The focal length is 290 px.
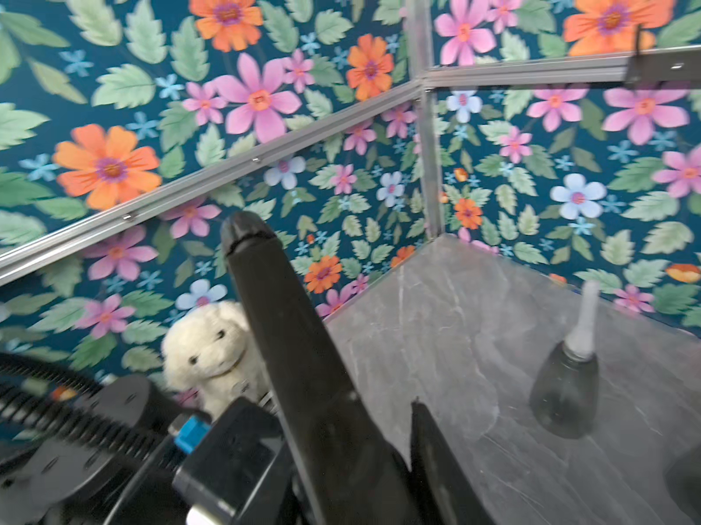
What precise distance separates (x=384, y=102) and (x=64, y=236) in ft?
1.95

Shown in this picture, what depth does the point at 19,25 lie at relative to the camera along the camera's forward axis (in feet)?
1.10

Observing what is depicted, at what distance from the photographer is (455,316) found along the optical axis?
619mm

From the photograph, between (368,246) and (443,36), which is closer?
(443,36)

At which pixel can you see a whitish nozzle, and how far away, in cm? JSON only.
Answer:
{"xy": [585, 317], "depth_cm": 34.9}

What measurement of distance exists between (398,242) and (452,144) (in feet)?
0.91

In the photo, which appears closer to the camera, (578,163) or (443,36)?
(578,163)

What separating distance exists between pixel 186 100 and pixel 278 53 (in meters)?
0.17

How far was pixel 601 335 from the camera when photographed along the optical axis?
0.52 metres

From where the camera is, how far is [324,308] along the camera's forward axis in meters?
0.78

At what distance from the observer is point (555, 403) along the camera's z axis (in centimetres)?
42.4

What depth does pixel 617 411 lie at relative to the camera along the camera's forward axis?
431mm

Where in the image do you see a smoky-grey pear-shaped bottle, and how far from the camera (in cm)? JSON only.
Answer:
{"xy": [564, 390], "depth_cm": 40.3}

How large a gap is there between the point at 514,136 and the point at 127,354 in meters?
0.84

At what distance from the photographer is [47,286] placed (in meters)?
0.44

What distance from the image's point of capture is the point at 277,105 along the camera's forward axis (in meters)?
0.53

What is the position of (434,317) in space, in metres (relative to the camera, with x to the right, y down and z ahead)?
(0.182, 0.108, 0.631)

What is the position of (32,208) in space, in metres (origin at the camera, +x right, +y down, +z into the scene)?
(-0.424, -0.068, 0.397)

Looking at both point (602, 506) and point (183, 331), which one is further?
point (183, 331)
